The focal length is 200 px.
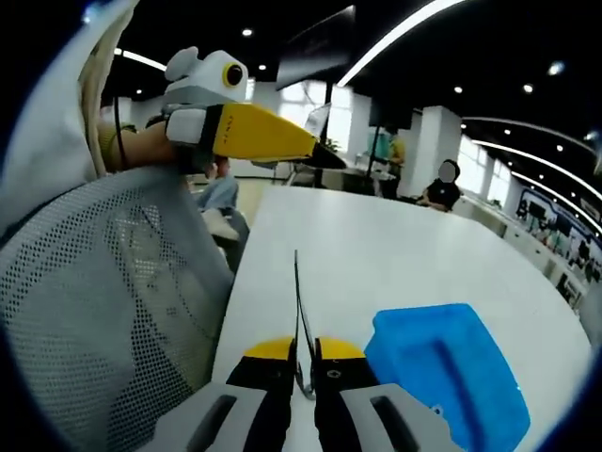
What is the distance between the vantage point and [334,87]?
3272 mm

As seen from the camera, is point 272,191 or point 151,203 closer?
point 151,203

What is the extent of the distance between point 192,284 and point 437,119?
427.2cm

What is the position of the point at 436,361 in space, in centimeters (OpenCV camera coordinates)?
(13.4, 12.2, 14.0)

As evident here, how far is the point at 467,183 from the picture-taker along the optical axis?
3728 millimetres

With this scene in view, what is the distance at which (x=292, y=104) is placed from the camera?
3.421 meters

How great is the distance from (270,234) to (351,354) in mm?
287

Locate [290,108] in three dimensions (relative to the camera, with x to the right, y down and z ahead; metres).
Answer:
(-0.293, -2.743, 3.472)

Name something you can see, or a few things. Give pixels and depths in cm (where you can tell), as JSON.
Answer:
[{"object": "tweezers", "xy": [297, 302]}, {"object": "blue container", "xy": [442, 377], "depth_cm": 12.2}]

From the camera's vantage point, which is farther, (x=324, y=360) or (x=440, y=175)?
(x=440, y=175)

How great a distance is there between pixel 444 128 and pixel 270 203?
13.046 ft

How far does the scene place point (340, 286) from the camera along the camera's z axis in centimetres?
24.3

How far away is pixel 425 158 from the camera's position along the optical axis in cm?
315.9

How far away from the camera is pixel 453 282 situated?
0.910 ft

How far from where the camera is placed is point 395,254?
34.2 centimetres

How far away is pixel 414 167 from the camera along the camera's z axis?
380.2 centimetres

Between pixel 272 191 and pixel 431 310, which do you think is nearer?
pixel 431 310

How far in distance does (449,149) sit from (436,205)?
7.822ft
